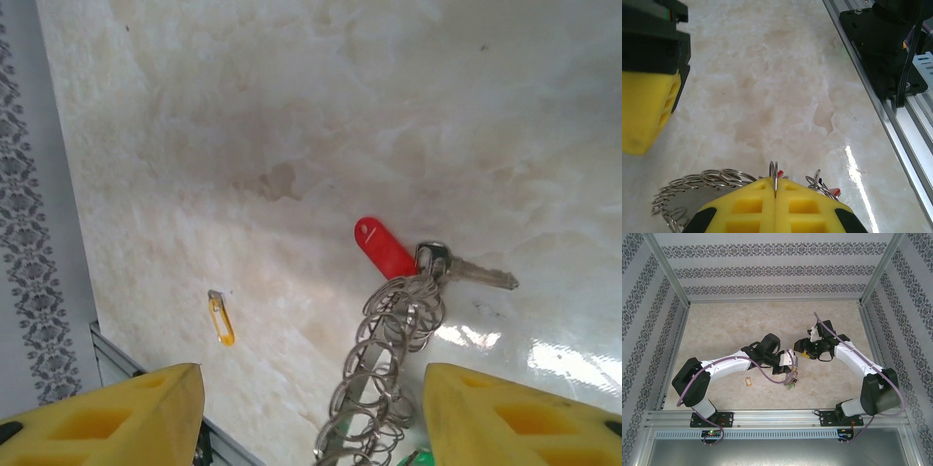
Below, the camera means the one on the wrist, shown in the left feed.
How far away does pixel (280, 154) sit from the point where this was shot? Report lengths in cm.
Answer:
27.1 cm, roughly.
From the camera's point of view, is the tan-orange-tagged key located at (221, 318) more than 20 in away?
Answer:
Nope
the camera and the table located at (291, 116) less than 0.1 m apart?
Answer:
Nope
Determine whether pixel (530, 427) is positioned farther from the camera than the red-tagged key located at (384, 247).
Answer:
Nope
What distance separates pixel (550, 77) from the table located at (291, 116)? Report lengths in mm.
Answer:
I'd say 152 mm.
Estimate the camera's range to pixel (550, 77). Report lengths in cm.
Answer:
It's 15.4 cm away.
